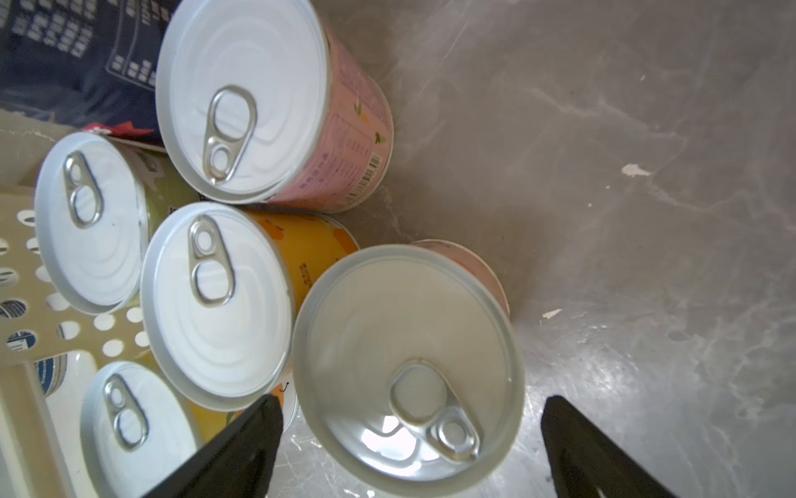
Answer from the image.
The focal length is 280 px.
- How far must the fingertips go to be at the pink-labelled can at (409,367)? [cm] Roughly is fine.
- 2 cm
